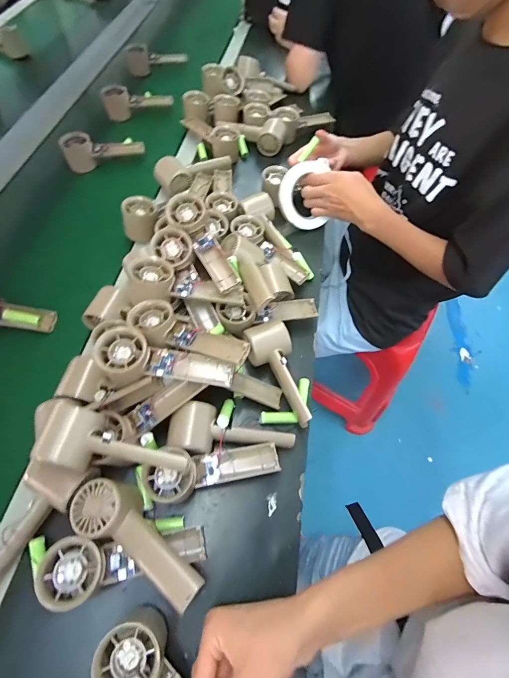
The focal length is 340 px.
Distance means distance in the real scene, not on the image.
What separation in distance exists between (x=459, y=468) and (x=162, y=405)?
118.3 cm

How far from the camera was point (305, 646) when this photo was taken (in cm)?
30.0

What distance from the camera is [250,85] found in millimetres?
850

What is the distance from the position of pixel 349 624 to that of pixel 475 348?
1.421 meters

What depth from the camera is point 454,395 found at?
135.1 cm

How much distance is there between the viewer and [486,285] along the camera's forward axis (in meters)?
0.568

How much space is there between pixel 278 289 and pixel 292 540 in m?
0.340

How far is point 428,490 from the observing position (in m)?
1.195

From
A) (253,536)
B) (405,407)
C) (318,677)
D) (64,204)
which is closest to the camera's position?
(253,536)

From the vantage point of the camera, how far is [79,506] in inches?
14.23

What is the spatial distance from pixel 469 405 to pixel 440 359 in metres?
0.206

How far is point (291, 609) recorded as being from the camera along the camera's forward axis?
311mm

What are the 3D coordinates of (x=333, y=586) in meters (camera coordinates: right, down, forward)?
(0.076, 0.235, 0.327)

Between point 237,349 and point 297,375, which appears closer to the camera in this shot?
point 237,349

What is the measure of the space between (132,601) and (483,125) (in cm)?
81.6

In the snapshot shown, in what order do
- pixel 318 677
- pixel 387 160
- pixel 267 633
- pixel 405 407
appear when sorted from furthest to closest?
pixel 405 407 > pixel 387 160 > pixel 318 677 > pixel 267 633

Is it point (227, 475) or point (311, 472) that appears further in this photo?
point (311, 472)

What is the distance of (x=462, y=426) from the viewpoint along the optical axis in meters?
1.280

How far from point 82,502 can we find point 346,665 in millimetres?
403

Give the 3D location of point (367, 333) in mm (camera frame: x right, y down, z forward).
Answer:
(261, -13, 789)

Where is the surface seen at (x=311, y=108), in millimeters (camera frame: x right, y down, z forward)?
(150, -613, 912)

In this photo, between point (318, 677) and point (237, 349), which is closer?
point (237, 349)

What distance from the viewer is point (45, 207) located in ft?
2.385
